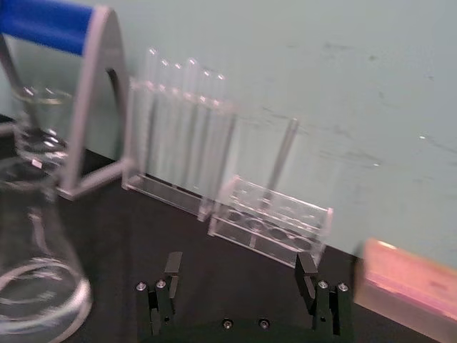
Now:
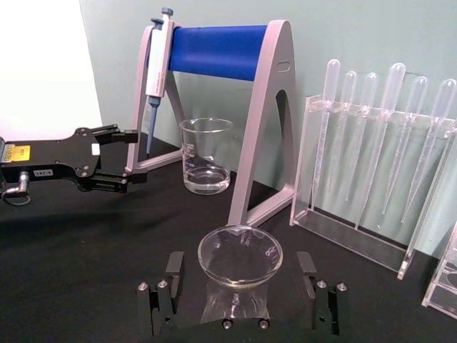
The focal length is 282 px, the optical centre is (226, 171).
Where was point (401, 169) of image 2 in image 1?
[205, 141]
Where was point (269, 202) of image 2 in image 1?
[105, 169]
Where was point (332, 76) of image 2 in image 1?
[150, 62]
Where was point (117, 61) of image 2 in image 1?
out of view
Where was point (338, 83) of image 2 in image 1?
[156, 69]
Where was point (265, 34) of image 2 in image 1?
[91, 17]
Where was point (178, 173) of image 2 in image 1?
[12, 143]
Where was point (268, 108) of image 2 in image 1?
[97, 82]
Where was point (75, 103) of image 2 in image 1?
out of view
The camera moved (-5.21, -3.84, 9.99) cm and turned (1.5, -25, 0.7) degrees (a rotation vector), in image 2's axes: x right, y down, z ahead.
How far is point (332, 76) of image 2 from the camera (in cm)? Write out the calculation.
Match in image 1: (150, 62)
Lens distortion: small
Without the rotation = (150, 62) rotated by (-1.5, 25, -0.7) degrees = (274, 73)
Shift in x = 274 - 332 = -58 px
Pixels from centre = 274 - 226 = 48 px
Depth = (focal length * move right - pixels from centre * move ahead) / shift = (282 * (-5.21) - 48 * 9.99) / (-58) = (-1469.22 - 479.52) / (-58) = -1948.74 / (-58) = 33.6 cm
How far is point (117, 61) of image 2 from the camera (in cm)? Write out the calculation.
Match in image 1: out of view, so can't triangulate
Depth by eye ≈ 80.8 cm
